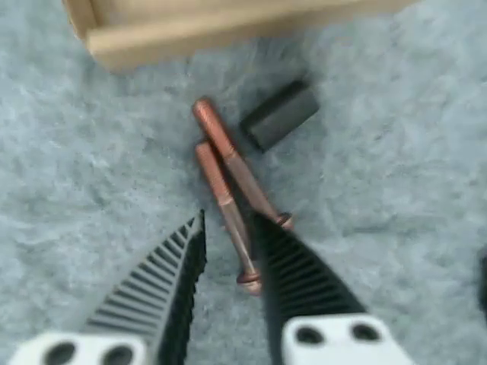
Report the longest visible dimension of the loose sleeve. 1.3 inches
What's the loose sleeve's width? 0.7 inches
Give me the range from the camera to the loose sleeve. 5.5 inches
